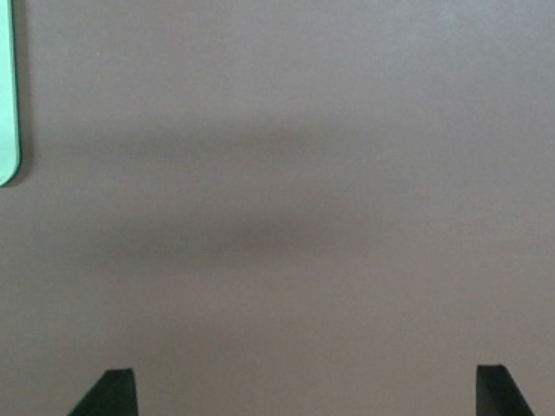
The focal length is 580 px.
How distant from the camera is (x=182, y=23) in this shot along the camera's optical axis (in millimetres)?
537

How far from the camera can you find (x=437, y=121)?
529 millimetres

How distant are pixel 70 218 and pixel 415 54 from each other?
375mm

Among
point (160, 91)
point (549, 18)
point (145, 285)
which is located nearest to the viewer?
point (549, 18)

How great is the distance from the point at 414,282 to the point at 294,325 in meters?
0.130

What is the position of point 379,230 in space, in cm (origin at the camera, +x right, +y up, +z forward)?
(10.1, -2.2, 56.5)

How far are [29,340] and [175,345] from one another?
0.507 feet

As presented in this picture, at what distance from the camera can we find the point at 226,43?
0.537 metres

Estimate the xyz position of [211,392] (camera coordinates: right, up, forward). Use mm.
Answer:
(-68, -194, 636)

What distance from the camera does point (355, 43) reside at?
521 mm

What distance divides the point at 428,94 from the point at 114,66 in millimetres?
298

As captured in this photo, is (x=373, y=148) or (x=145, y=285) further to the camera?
(x=145, y=285)

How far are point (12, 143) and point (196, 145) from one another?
178mm

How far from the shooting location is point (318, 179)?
0.560 m

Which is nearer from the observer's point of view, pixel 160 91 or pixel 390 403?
pixel 160 91

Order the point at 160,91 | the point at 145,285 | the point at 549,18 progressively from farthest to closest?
1. the point at 145,285
2. the point at 160,91
3. the point at 549,18

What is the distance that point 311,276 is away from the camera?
1.926 ft

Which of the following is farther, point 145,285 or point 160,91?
point 145,285

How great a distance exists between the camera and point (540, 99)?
51.0 cm

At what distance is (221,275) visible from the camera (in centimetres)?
59.9

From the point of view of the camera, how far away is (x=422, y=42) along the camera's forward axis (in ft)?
1.679

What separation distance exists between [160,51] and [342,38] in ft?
0.561

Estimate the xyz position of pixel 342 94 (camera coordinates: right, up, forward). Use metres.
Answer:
(0.061, 0.107, 0.535)
